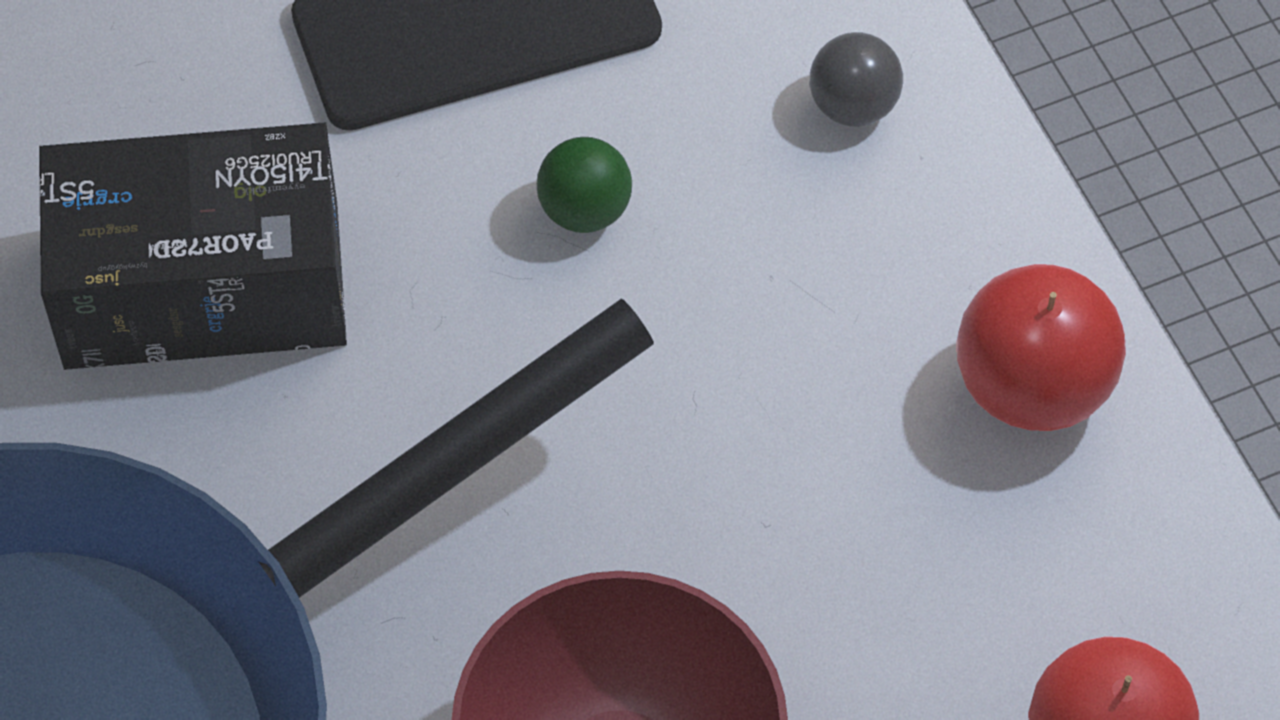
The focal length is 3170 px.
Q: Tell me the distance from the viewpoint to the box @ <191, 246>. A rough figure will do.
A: around 1.2m
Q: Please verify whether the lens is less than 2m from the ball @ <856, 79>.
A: yes
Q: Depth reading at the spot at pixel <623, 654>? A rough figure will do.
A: around 1.2m
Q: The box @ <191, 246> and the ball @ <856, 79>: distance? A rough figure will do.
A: around 0.3m
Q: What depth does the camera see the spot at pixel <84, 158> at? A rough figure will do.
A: around 1.3m
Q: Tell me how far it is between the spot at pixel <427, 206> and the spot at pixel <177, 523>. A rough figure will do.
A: around 0.2m
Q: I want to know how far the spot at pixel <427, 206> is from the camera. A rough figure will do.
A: around 1.3m
